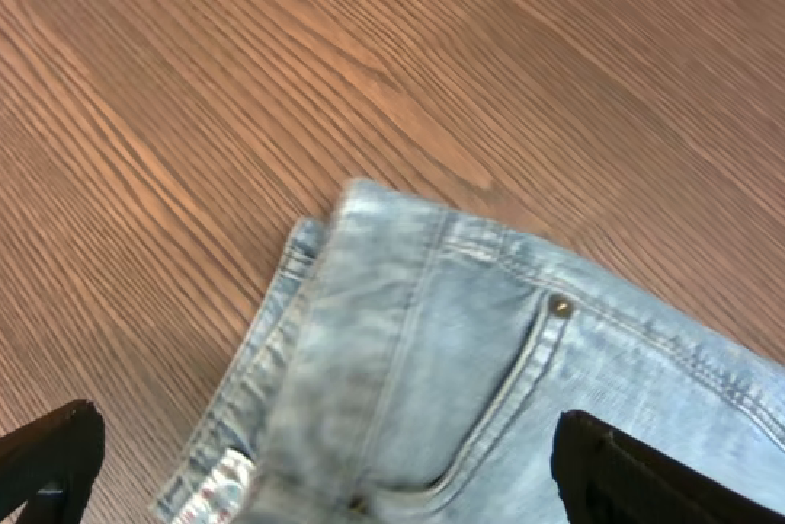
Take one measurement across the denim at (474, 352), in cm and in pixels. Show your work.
True size ≈ 24.8 cm
Endpoints: (237, 352), (752, 352)
Size in pixels = 752 - 237 = 515 px
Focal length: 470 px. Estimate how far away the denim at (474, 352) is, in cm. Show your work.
Distance = focal length * true size / size in pixels = 470 * 24.8 / 515 = 22.6 cm
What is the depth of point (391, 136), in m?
0.250
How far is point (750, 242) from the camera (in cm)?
23.6
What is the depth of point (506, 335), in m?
0.228
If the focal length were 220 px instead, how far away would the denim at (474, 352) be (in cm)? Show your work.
Distance = focal length * true size / size in pixels = 220 * 24.8 / 515 = 10.6 cm
